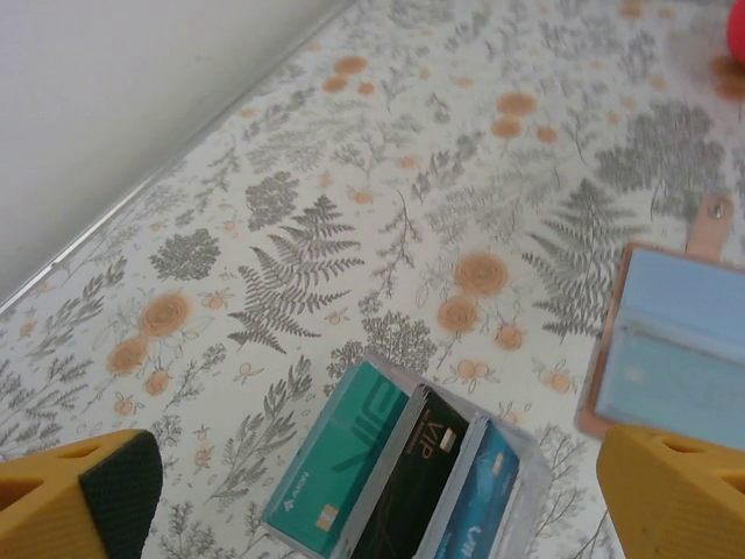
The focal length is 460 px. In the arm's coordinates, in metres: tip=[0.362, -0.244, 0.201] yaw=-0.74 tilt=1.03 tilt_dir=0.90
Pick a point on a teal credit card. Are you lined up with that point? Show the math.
Teal credit card: pixel (311, 503)
Spot straight below the gripper: (417, 526)
Error right in the image ~ -0.048 m
Error up in the image ~ 0.009 m
Image right, in the arm's axes = (cos(yaw), sin(yaw)) = (cos(-0.74), sin(-0.74)) = (0.738, -0.674)
Image up, in the arm's axes = (-sin(yaw), cos(yaw)) = (0.674, 0.738)
Move = error right * image right + error up * image up = -0.048 * (0.738, -0.674) + 0.009 * (0.674, 0.738) = (-0.029, 0.039) m
Target = tip + move = (0.362, -0.244) + (-0.029, 0.039) = (0.333, -0.205) m
Distance to move = sqrt((-0.029)**2 + 0.039**2) = 0.049 m
Lined up (within 0.02 m)? 0.049 >= 0.02, so no
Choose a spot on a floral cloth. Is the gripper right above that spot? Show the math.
Floral cloth: pixel (425, 197)
Spot straight below the gripper: (417, 526)
Error right in the image ~ 0.022 m
Error up in the image ~ 0.262 m
Image right, in the arm's axes = (cos(yaw), sin(yaw)) = (cos(-0.74), sin(-0.74)) = (0.738, -0.674)
Image up, in the arm's axes = (-sin(yaw), cos(yaw)) = (0.674, 0.738)
Move = error right * image right + error up * image up = 0.022 * (0.738, -0.674) + 0.262 * (0.674, 0.738) = (0.193, 0.179) m
Target = tip + move = (0.362, -0.244) + (0.193, 0.179) = (0.555, -0.065) m
Distance to move = sqrt(0.193**2 + 0.179**2) = 0.263 m
Lined up (within 0.02 m)? 0.263 >= 0.02, so no
